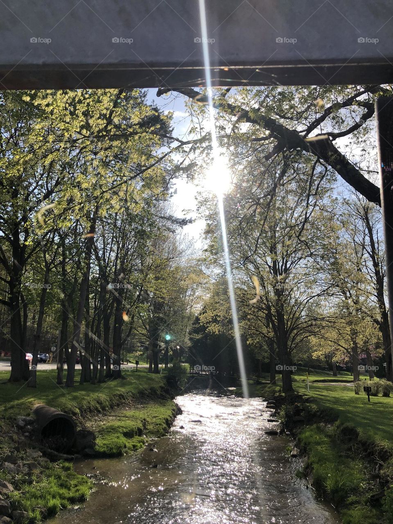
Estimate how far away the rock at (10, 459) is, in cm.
913.3
